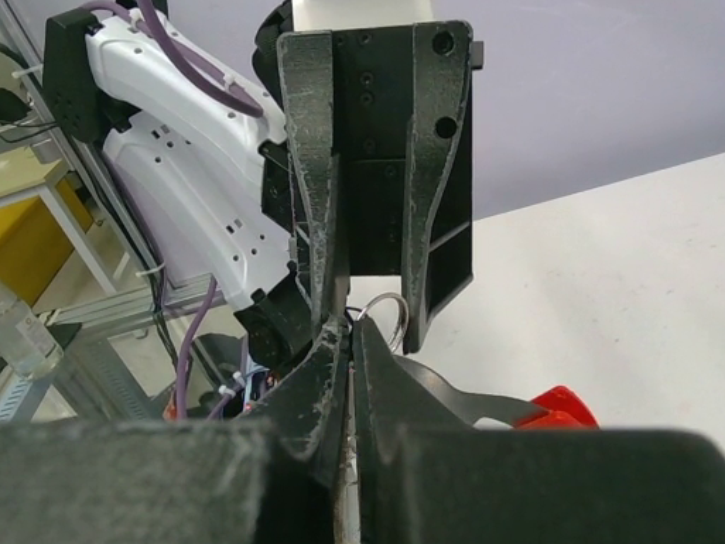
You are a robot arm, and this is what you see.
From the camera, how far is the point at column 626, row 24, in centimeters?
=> around 71.5 centimeters
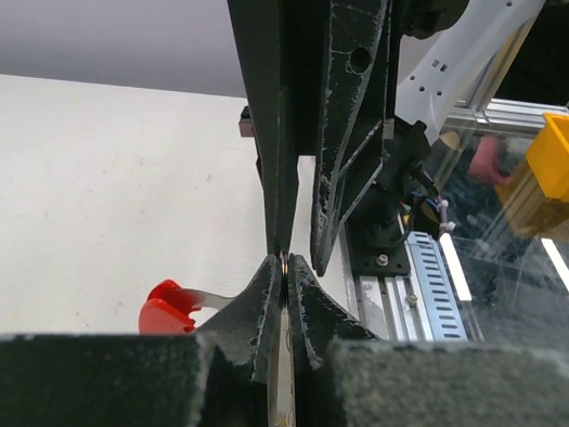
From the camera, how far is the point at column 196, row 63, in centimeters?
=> around 71.0 centimeters
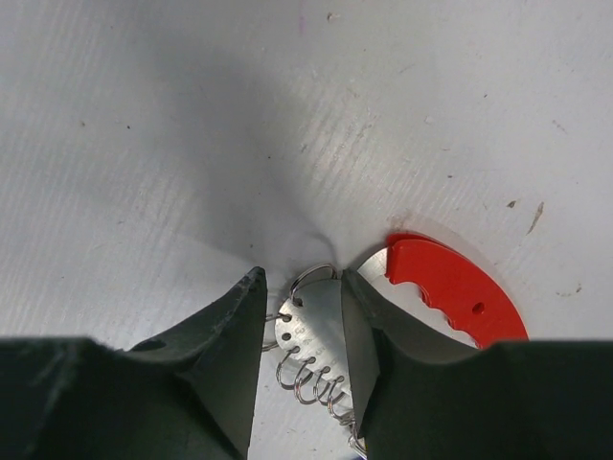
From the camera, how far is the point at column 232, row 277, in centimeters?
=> around 15.3 centimeters
